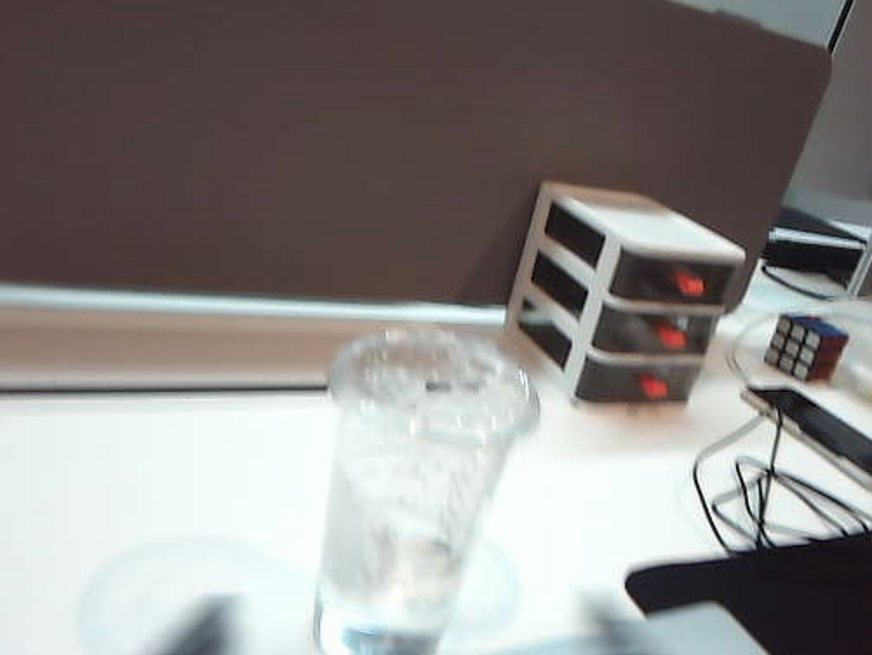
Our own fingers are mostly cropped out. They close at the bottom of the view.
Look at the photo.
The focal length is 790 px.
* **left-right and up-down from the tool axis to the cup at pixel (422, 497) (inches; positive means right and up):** (-1, -6)
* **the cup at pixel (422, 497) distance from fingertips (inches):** 10
